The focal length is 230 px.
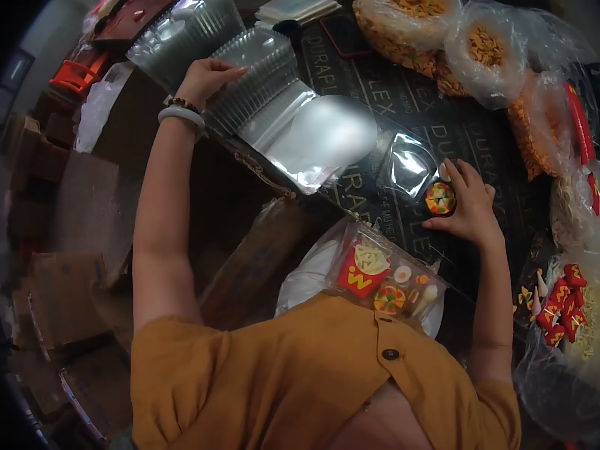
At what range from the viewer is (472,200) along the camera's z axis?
0.285 m

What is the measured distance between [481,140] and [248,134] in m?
0.484

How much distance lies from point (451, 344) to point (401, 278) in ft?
1.389

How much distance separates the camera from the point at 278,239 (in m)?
0.485

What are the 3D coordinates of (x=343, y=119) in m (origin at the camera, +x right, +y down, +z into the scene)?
(0.077, -0.195, 0.391)

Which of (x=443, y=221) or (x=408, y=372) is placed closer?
(x=408, y=372)

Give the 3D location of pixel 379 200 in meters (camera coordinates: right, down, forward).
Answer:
(0.135, -0.042, 0.377)

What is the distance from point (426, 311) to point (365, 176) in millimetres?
275

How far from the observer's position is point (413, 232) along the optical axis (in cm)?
36.2

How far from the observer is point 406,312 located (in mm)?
363

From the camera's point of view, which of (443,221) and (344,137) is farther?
(344,137)

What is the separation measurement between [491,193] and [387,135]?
0.216 m

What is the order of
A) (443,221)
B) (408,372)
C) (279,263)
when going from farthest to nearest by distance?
(279,263) > (443,221) > (408,372)

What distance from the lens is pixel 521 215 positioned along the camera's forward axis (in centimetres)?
32.0

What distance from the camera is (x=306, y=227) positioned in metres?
0.543

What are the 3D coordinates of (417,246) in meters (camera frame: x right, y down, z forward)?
(0.200, 0.037, 0.360)

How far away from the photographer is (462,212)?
0.297 meters

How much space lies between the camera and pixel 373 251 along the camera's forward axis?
381mm

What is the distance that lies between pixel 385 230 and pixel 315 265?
0.183 metres

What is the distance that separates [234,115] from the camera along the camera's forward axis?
0.376 metres

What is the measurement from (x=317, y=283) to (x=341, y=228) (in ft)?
0.411

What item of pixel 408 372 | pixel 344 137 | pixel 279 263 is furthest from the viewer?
pixel 279 263
